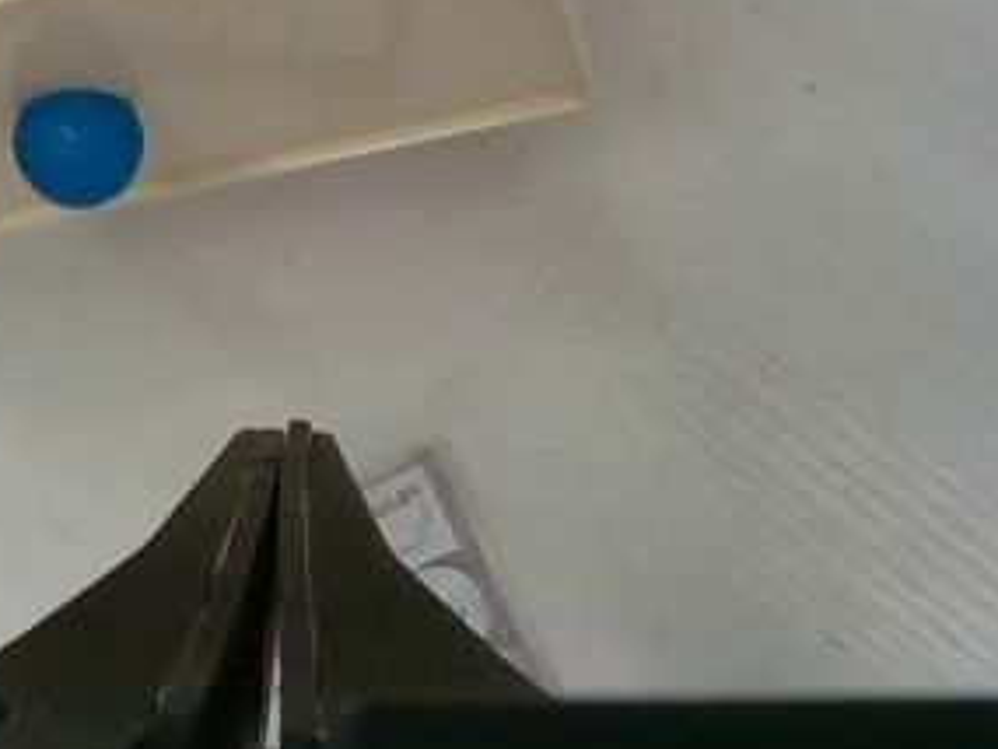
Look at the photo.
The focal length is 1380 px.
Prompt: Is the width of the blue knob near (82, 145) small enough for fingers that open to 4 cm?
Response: Yes

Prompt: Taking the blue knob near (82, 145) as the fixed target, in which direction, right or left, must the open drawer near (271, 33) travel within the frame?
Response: Left

